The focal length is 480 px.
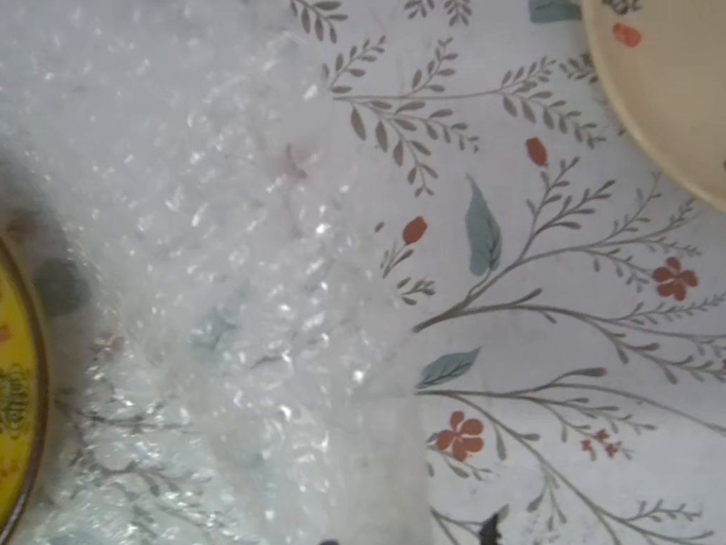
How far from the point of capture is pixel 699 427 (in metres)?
0.152

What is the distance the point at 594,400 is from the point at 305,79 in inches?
5.83

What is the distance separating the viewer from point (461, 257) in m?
0.167

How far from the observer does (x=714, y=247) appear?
6.21 inches

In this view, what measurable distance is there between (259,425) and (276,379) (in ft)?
0.053

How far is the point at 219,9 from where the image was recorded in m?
0.184

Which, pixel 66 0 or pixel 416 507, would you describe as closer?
pixel 416 507

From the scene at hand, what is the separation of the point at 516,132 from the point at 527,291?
5.3 centimetres

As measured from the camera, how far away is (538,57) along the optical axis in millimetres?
171

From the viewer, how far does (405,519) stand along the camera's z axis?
160mm

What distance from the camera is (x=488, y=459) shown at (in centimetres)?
15.9

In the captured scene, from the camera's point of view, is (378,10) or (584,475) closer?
(584,475)

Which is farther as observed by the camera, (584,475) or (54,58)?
(54,58)

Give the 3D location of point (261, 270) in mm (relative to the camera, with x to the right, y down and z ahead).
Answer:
(-35, 0, 174)

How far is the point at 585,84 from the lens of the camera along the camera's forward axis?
0.552 ft

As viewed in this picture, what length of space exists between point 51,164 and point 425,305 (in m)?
0.142

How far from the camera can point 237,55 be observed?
182mm

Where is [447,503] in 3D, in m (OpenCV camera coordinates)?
(0.030, 0.075, 0.159)

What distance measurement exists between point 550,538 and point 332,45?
181 mm

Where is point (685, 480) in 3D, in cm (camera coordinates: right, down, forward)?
(11.3, 6.8, 15.1)
